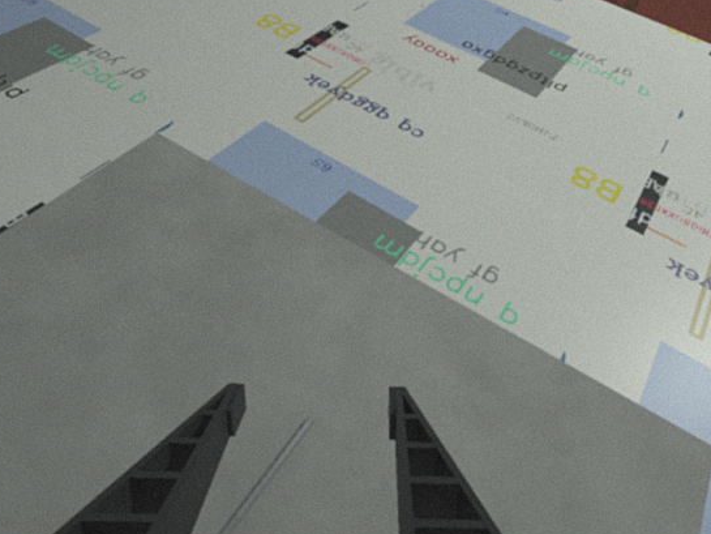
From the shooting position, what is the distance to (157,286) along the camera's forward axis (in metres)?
0.343

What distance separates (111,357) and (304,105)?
27.7 centimetres

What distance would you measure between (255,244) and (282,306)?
0.183 ft

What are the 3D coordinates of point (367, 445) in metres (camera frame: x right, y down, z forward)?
(0.007, 0.101, 0.291)

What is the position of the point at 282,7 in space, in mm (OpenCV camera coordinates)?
(-79, -283, 575)

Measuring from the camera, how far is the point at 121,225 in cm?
37.1

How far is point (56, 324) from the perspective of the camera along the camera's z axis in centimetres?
32.0

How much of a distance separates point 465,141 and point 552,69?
0.176 meters

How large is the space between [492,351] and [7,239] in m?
0.330

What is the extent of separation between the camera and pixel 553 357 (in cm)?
33.7

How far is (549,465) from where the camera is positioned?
0.293m

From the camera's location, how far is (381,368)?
32.1 cm

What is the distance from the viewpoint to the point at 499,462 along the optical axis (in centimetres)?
29.1

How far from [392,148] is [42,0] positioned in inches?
15.22

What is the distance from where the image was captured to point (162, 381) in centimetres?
30.3

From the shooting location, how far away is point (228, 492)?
270 mm

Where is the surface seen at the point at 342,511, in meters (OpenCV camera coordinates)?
(-0.007, 0.128, 0.269)

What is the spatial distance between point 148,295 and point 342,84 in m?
0.280
